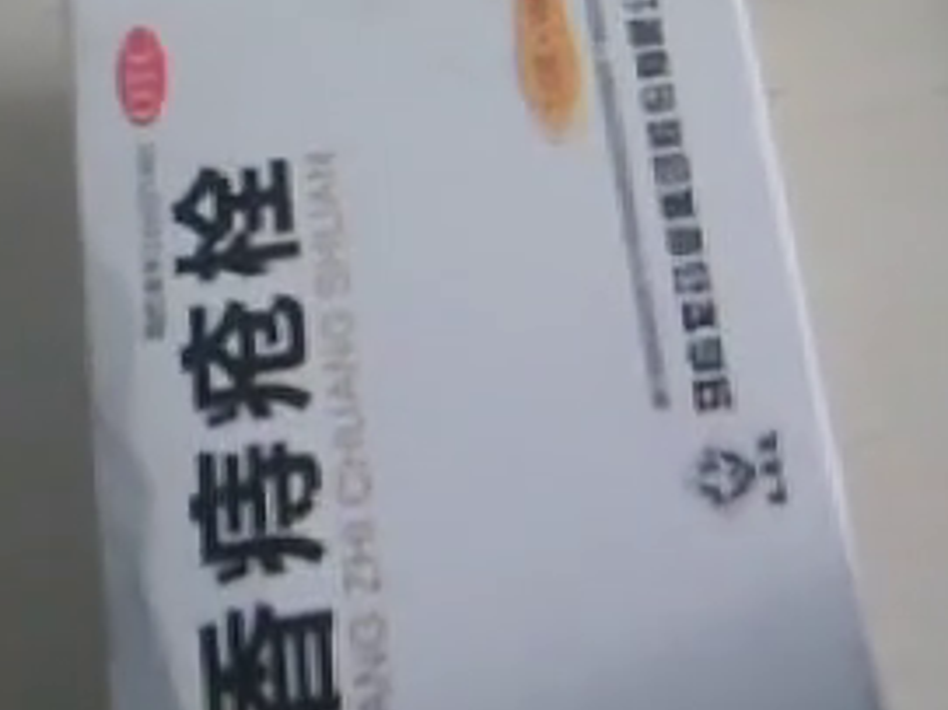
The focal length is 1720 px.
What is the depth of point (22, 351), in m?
0.165
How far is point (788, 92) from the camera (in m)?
0.174
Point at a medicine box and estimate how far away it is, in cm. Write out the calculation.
Location: (480, 494)
Endpoints: (106, 558), (833, 453)
Apparent span = √((833 − 106)² + (558 − 453)²) = 735 px
Physical span ≈ 5.5 cm
Depth = focal length × physical span / apparent span = 1720 × 5.5 / 735 = 12.9 cm
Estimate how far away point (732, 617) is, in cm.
12.8
